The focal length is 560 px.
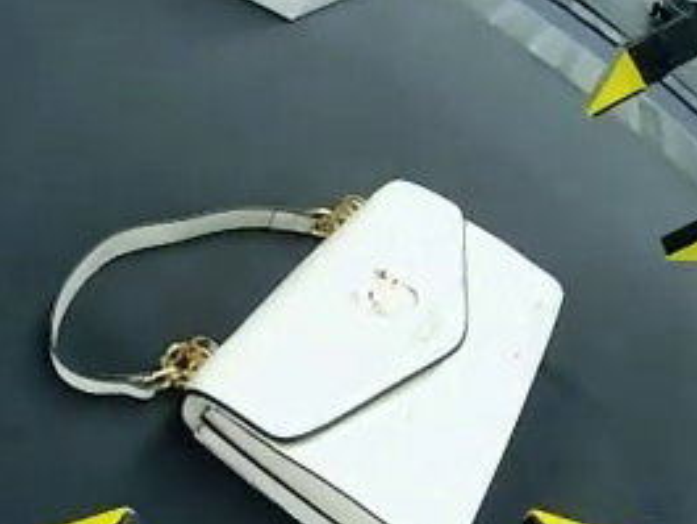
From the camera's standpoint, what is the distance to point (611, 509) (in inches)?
12.71

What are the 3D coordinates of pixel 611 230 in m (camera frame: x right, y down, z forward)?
(0.275, -0.039, 0.539)

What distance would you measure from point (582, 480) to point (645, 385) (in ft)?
0.435

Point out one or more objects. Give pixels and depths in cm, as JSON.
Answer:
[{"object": "thin pale strap", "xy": [114, 246], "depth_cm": 30.3}]

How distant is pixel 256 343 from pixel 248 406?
32 millimetres

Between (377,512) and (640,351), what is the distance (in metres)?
0.337

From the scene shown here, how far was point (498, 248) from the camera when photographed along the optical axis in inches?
13.59

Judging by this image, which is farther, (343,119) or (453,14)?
(453,14)

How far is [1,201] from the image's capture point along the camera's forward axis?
0.983 ft

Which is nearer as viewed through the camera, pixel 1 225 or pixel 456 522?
pixel 456 522

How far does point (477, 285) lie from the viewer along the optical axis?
31.6 centimetres

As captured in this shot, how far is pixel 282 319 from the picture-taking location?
254mm

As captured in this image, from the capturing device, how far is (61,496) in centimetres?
21.5

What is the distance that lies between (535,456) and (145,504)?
23.7 cm

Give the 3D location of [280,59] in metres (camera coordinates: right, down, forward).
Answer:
(-0.063, -0.194, 0.503)

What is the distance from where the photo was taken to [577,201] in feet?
1.788

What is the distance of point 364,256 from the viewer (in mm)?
297

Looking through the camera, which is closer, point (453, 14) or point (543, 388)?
point (543, 388)
